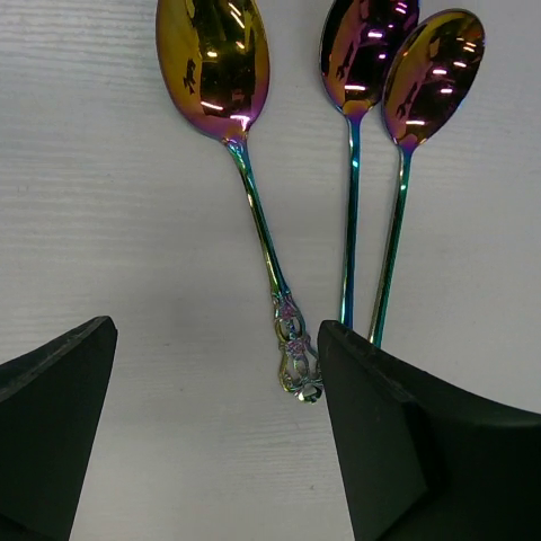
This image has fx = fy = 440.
- Quick one: lateral offset from the jaws to the small ornate spoon at <365, 30> (meters)? Reply in plain English.
- Around 0.054 m right.
- what's the forward distance to the small ornate spoon at <365, 30> from the fingertips along the gripper's axis
I need it in meters. Reply in plain English.
- About 0.091 m along the axis.
